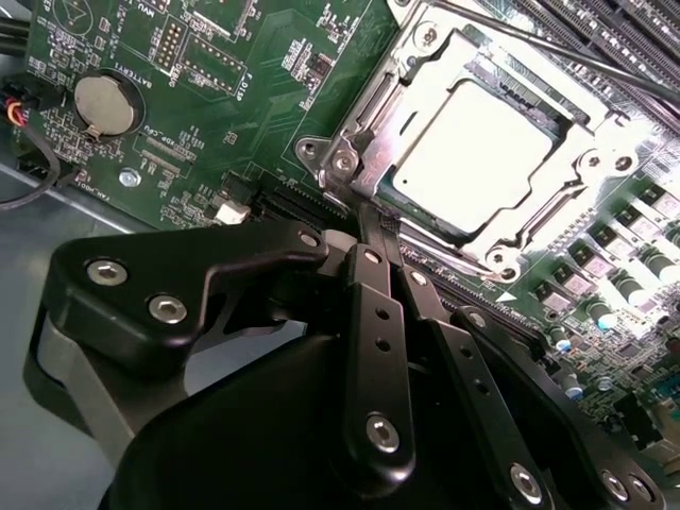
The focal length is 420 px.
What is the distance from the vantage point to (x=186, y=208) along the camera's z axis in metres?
0.165

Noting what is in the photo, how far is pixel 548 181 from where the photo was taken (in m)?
0.144

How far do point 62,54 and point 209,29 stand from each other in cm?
5.2

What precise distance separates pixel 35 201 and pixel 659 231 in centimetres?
23.5

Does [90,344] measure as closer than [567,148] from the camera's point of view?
Yes

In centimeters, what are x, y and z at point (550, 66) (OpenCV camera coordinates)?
(6.6, -5.8, 12.9)

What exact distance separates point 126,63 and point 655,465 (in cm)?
27.5

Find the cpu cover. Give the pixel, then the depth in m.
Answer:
(595, 164), 0.138 m

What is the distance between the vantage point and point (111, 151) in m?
0.154

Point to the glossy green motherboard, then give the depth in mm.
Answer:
[245, 96], 141 mm

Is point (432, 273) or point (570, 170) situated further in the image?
point (432, 273)

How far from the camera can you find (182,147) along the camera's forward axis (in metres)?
0.152

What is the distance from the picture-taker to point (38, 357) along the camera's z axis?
7.6cm

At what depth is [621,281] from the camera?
0.556ft

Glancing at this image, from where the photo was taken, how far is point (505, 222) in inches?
5.99

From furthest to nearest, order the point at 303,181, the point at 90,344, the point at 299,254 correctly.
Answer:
the point at 303,181, the point at 299,254, the point at 90,344

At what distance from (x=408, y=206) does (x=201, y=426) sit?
0.371 ft

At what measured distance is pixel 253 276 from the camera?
0.096 m

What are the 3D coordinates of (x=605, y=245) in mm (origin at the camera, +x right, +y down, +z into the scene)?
(99, -3, 155)
